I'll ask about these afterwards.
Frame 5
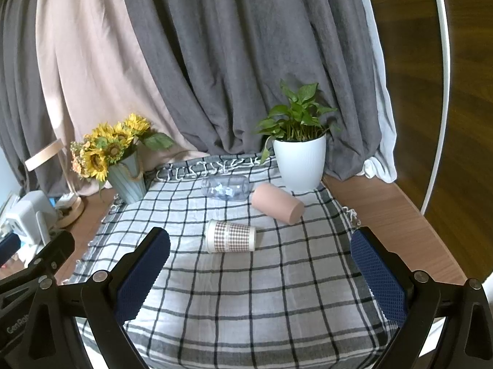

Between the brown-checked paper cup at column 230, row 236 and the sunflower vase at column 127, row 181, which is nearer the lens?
brown-checked paper cup
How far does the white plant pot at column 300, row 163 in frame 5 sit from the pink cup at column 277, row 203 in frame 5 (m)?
0.122
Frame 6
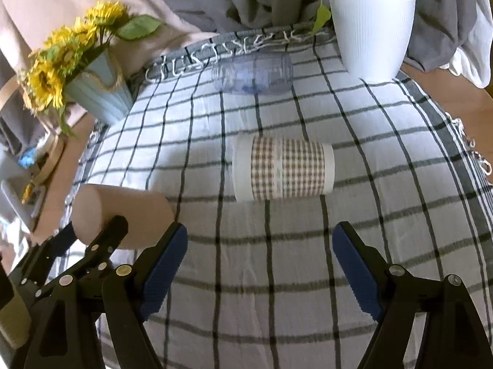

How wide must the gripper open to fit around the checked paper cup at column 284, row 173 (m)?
0.060
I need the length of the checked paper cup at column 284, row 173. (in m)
0.095
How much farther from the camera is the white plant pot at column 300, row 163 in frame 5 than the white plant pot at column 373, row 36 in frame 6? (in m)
0.289
